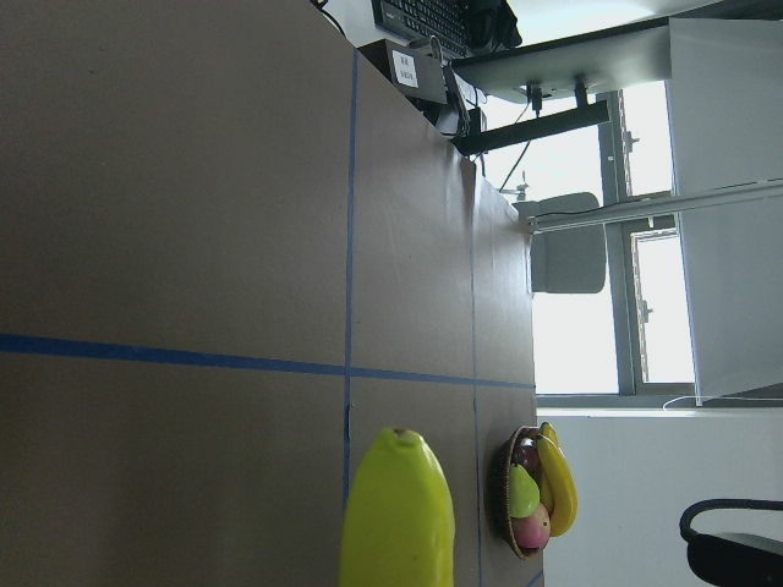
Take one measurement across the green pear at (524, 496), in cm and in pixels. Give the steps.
Physical span ~ 7.9 cm
Edges: (524, 468), (524, 516)
Span in the image = 516 - 468 = 48 px
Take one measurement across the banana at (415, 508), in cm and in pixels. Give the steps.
Physical span ~ 3.0 cm
Edges: (347, 507), (452, 509)
Span in the image = sqrt((452 - 347)**2 + (509 - 507)**2) = 105 px
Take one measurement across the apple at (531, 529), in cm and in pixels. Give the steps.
Physical span ~ 6.6 cm
Edges: (514, 538), (548, 521)
Span in the image = sqrt((548 - 514)**2 + (538 - 521)**2) = 38 px
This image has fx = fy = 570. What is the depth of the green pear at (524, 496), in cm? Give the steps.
Distance = focal length * physical span / span in the image = 570 * 7.9 / 48 = 93.8 cm
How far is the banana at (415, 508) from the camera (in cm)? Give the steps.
Distance = focal length * physical span / span in the image = 570 * 3.0 / 105 = 16.3 cm
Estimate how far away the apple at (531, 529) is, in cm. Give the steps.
Distance = focal length * physical span / span in the image = 570 * 6.6 / 38 = 99.0 cm
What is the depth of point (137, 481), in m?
0.386
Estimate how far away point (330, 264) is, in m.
0.613
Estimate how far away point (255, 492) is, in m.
0.484
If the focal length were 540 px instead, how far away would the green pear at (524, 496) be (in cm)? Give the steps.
Distance = focal length * physical span / span in the image = 540 * 7.9 / 48 = 88.9 cm
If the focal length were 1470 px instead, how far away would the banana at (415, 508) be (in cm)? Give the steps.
Distance = focal length * physical span / span in the image = 1470 * 3.0 / 105 = 42.0 cm
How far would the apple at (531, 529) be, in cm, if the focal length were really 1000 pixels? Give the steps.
Distance = focal length * physical span / span in the image = 1000 * 6.6 / 38 = 173.7 cm
